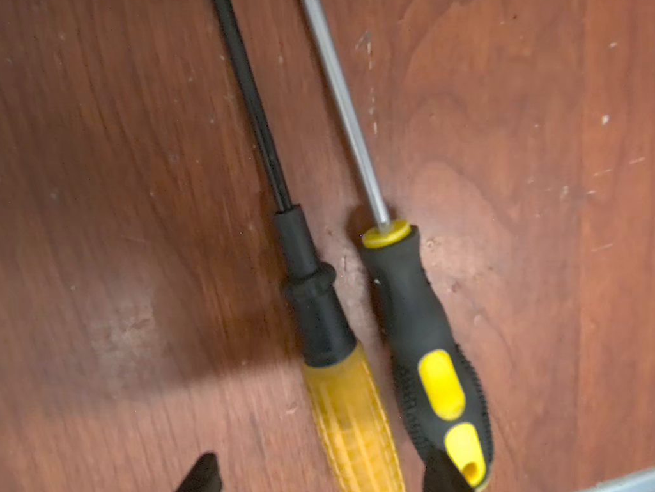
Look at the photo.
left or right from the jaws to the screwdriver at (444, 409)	right
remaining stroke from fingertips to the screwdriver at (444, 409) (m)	0.027
